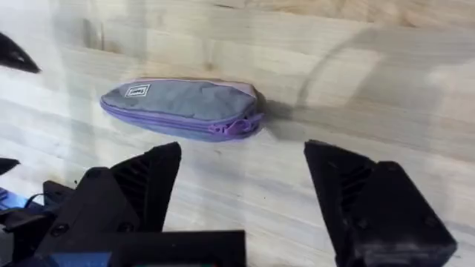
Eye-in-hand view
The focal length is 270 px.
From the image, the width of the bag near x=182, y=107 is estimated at 7.6 centimeters.
